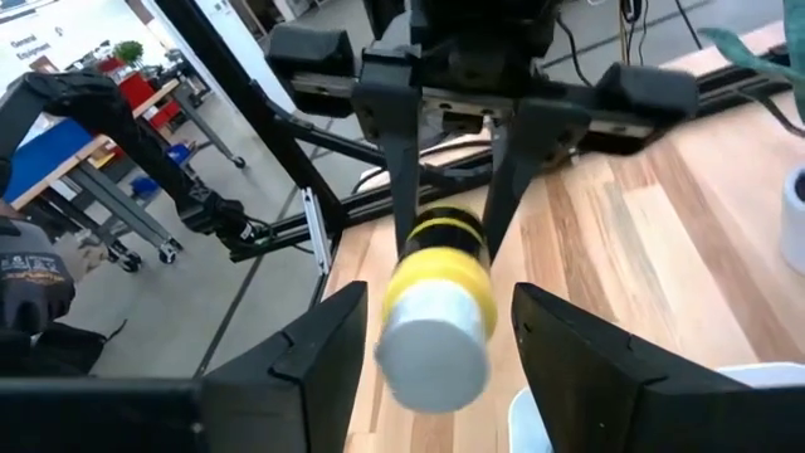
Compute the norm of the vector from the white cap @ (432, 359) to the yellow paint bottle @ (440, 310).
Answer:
1.1 centimetres.
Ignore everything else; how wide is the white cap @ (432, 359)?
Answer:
2.5 centimetres.
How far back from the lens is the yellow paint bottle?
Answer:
9.0 centimetres.
